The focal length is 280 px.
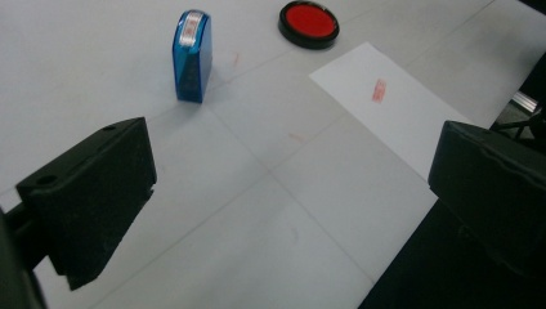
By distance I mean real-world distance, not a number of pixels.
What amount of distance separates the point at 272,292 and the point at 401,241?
105mm

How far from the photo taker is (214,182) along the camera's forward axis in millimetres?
202

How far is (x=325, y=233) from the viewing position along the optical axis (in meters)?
0.200

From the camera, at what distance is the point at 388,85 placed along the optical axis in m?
0.296

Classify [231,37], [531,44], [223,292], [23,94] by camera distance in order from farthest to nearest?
[531,44] → [231,37] → [23,94] → [223,292]

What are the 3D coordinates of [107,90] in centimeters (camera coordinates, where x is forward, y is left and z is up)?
(22.4, 13.3, 5.2)

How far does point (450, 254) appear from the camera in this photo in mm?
226

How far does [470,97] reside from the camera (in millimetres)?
315

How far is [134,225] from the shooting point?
0.579 ft

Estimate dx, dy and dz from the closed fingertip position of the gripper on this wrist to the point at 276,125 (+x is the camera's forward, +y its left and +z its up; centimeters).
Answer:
(13.2, 0.2, 2.0)

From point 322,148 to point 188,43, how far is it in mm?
132

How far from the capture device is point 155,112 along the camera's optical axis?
0.223m

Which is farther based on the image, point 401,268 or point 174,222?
point 401,268

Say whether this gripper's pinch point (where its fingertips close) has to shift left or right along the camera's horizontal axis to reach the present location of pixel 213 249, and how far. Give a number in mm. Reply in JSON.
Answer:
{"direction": "left", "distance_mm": 43}

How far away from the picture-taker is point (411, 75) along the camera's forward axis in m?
0.313

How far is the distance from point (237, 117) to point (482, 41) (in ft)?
1.220

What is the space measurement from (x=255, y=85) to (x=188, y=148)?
0.089 m

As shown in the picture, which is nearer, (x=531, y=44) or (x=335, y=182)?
(x=335, y=182)

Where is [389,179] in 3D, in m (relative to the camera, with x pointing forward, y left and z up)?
(0.235, -0.098, -0.021)

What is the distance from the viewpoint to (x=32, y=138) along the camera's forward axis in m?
0.191

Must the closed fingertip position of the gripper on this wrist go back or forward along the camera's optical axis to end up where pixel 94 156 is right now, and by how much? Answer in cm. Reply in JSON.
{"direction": "back", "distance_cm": 4.4}

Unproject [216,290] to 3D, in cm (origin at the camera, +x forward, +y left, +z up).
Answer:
(16.7, 3.4, -8.2)

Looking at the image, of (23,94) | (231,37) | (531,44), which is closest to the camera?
(23,94)

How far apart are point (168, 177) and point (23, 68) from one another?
0.149 meters

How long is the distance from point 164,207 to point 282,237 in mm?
82

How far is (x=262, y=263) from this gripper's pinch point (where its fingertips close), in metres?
0.105
